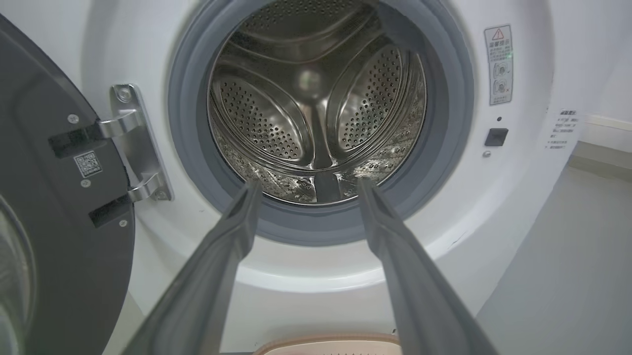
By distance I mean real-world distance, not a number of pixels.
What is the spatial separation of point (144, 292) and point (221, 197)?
22.6 cm

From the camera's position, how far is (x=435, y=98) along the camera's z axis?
295 mm

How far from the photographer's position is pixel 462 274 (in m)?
0.389

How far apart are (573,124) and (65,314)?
575mm

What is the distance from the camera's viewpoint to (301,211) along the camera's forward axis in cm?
41.0

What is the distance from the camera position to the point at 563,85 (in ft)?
0.801

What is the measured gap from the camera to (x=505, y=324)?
552mm

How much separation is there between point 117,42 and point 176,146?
115 millimetres

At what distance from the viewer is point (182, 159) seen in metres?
0.291

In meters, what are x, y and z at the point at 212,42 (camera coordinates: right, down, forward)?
(-0.100, -0.123, 0.232)

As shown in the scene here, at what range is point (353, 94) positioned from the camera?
70.4 centimetres

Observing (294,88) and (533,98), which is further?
(294,88)

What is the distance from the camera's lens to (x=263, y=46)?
24.21 inches

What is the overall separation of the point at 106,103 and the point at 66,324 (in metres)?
0.224

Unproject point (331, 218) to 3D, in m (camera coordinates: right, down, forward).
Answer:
(0.026, 0.078, 0.389)

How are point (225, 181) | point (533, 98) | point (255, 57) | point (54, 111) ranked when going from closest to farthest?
point (54, 111) < point (533, 98) < point (225, 181) < point (255, 57)

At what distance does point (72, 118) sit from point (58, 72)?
1.58 inches

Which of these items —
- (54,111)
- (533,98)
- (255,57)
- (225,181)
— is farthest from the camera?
(255,57)

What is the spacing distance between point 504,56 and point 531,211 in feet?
0.726

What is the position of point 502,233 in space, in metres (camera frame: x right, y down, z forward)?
(0.272, 0.094, 0.347)

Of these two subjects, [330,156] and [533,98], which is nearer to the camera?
[533,98]

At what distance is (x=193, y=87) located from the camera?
25.2 cm

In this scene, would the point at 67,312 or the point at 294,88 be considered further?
the point at 294,88
